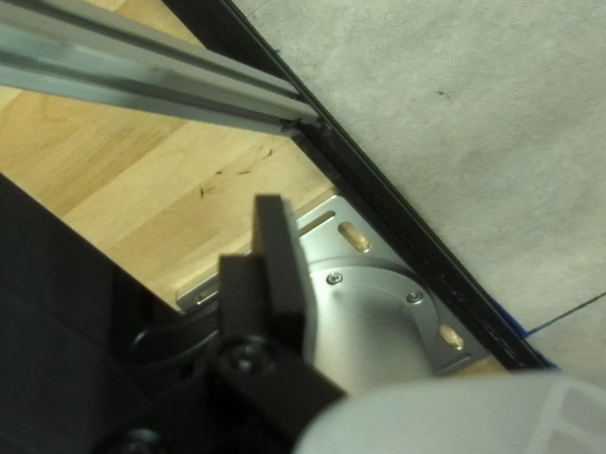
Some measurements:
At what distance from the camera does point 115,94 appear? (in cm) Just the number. 21.8
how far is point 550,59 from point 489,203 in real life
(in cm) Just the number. 9.4
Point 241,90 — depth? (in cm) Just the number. 28.7
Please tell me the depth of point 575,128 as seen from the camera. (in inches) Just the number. 17.3
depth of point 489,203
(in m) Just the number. 0.466
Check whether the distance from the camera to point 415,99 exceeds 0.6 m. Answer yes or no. no
